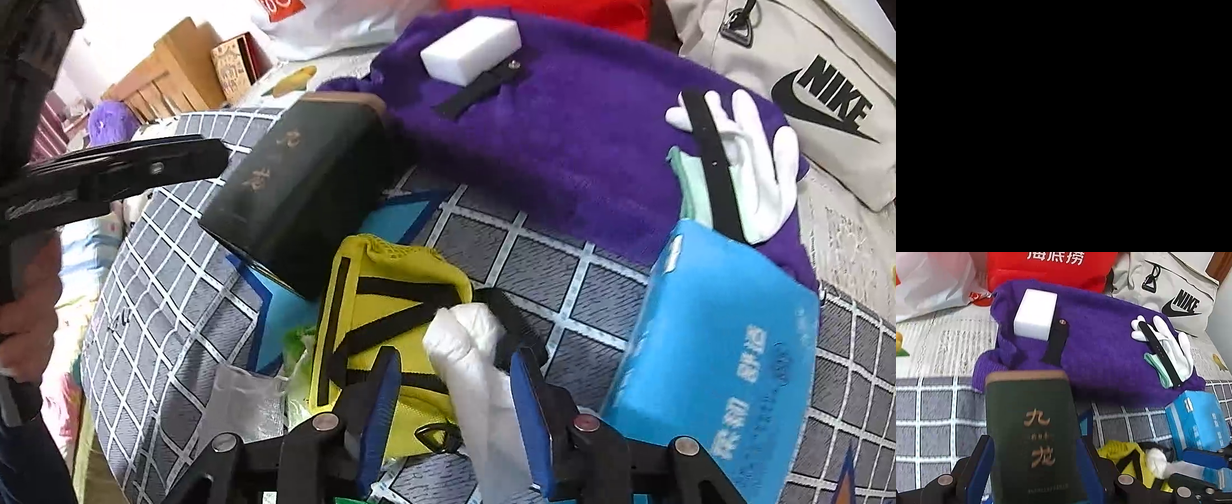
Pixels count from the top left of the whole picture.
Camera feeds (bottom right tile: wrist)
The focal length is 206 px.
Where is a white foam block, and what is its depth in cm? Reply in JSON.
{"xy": [1034, 315], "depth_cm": 27.3}
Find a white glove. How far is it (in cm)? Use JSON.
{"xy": [1169, 342], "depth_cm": 30.9}
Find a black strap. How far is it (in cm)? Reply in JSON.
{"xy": [1055, 346], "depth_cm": 28.6}
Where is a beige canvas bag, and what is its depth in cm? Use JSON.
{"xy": [1172, 288], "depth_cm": 32.7}
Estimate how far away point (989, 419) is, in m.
0.163
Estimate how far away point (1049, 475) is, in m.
0.144
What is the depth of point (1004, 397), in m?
0.172
